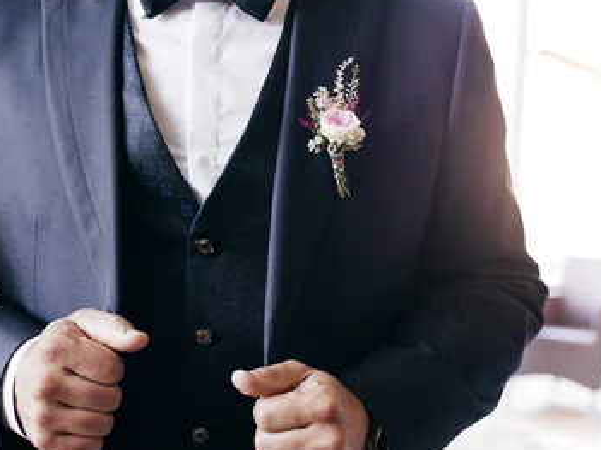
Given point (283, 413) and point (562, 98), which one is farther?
point (562, 98)

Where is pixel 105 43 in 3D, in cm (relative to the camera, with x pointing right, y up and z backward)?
(-22, 21, -101)

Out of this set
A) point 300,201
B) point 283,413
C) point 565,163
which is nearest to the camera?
point 283,413

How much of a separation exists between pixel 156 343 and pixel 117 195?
171mm

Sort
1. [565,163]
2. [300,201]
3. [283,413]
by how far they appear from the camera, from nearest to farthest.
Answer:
1. [283,413]
2. [300,201]
3. [565,163]

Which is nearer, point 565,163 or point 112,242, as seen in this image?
point 112,242

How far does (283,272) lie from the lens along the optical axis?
92 centimetres

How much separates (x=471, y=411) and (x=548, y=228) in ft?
13.3

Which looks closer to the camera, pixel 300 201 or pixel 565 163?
pixel 300 201

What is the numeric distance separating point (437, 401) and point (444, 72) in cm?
37

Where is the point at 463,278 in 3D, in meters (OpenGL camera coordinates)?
(0.19, -0.06, -1.05)

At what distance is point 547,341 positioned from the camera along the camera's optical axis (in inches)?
190

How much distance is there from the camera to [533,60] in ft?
15.2

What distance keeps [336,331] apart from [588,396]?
466 centimetres

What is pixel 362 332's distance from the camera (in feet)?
3.27

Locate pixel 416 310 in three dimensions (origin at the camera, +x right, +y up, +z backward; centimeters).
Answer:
(13, -10, -102)

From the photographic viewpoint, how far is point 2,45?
1.04 m

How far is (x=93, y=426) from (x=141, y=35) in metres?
0.50

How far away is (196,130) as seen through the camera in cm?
102

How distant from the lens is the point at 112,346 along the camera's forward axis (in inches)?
31.3

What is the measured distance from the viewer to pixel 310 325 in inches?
38.0

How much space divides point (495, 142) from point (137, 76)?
42cm

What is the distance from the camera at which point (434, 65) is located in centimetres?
104
